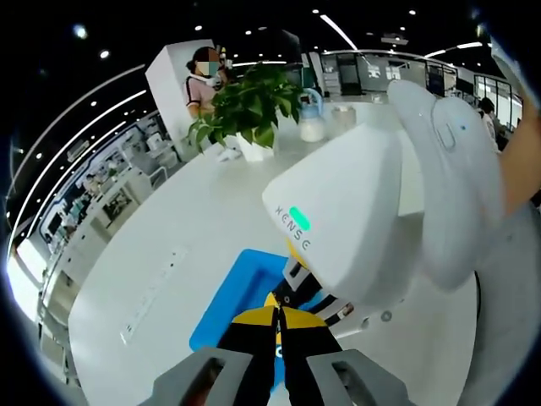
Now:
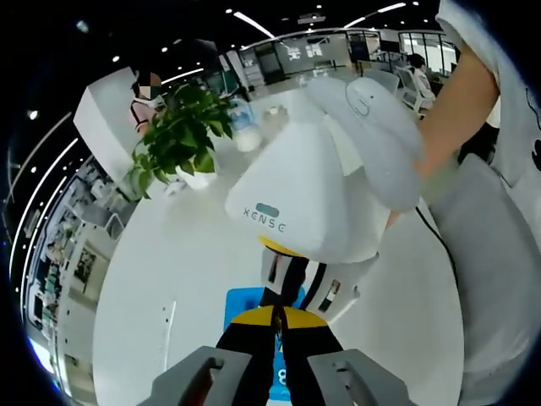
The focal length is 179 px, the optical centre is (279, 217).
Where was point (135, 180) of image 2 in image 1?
[193, 134]
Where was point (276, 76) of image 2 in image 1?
[353, 89]
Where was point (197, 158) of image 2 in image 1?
[259, 130]
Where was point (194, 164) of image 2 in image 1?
[255, 134]
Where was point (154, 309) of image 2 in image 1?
[163, 253]
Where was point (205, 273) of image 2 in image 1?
[229, 233]
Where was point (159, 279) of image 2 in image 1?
[182, 227]
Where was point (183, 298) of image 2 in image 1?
[197, 249]
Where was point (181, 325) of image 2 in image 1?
[182, 273]
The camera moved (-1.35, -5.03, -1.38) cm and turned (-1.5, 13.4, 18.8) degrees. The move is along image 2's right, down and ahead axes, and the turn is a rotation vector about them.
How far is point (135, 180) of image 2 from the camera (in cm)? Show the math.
Match in image 1: (193, 134)
Lens distortion: too large to triangulate
Depth by eye ≈ 40.1 cm
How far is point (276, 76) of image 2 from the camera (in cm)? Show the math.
Match in image 1: (353, 89)
Lens distortion: too large to triangulate
Depth by eye ≈ 383.0 cm
